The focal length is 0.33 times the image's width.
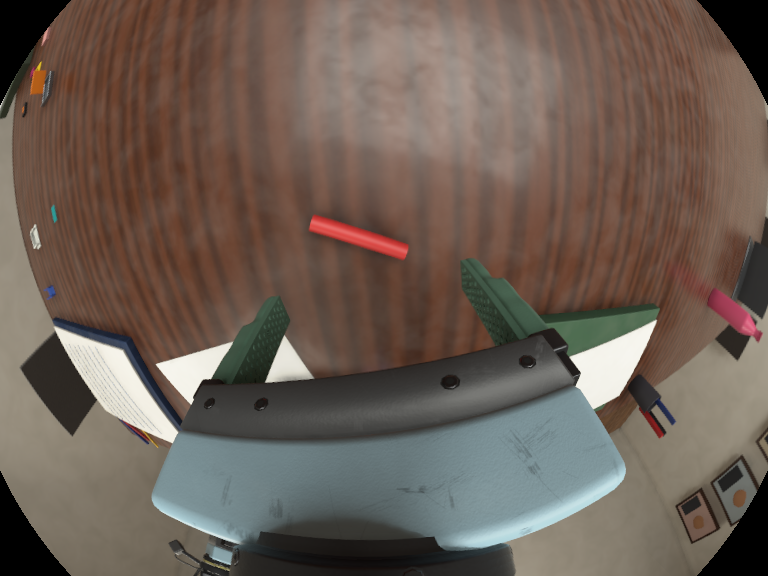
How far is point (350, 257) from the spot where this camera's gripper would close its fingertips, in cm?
10.1

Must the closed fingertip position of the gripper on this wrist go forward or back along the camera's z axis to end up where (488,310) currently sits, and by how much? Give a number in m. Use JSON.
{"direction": "back", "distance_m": 0.043}

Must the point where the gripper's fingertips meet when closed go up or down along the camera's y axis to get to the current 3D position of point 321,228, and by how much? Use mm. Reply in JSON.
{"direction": "up", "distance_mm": 54}

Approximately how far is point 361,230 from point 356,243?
0.041 ft

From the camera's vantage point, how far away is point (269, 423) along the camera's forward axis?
54 millimetres

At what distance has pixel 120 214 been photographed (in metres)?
0.20

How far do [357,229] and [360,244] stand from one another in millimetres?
14

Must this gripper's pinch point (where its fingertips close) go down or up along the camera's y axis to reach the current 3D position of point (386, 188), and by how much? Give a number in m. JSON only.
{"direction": "up", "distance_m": 0.091}

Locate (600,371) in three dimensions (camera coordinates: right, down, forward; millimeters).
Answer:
(385, 149, 324)

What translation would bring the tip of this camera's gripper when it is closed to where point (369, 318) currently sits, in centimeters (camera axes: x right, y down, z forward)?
(-0.7, 3.1, 12.6)

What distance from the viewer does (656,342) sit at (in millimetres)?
354

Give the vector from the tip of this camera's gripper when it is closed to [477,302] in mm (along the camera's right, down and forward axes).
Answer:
(56, 5, -28)

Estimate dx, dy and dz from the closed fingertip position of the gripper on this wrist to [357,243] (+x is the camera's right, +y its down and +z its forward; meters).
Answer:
(-0.015, -0.042, 0.072)

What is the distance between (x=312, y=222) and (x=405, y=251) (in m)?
0.09

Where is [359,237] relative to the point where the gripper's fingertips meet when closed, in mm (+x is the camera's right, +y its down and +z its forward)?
(-13, -47, 69)

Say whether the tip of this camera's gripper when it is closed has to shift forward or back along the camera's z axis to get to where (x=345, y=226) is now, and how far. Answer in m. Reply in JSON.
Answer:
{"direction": "forward", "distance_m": 0.067}

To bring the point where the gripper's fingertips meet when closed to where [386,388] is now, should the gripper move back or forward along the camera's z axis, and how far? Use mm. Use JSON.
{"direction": "back", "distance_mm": 93}

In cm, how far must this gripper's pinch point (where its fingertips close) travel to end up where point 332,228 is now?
9.2

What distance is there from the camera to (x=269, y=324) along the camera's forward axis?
0.424ft

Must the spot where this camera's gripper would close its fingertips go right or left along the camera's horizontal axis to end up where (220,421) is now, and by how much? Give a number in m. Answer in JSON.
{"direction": "left", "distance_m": 0.037}
